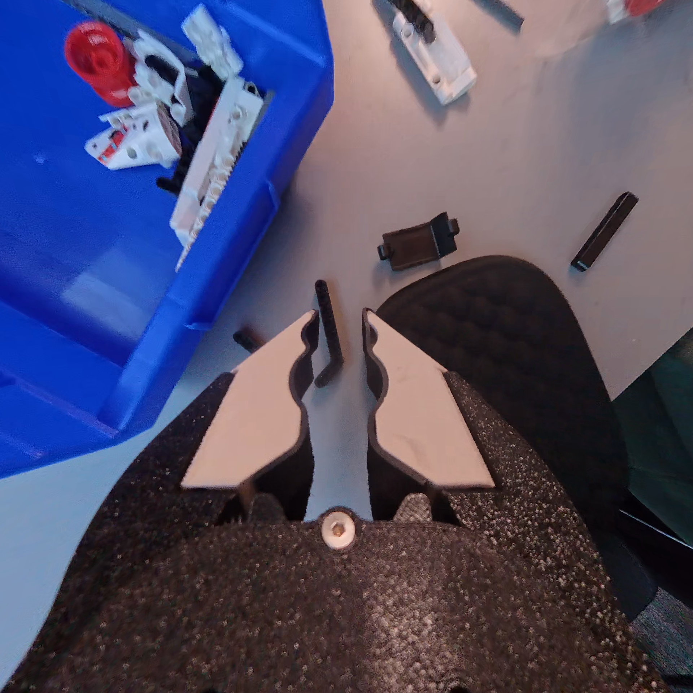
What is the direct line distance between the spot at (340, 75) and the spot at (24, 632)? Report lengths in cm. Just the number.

40.5

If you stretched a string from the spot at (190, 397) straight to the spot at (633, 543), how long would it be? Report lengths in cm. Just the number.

46.9

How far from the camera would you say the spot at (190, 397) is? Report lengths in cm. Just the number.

18.4

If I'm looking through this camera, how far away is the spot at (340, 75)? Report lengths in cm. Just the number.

18.2

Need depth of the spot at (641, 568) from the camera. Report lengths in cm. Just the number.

26.3

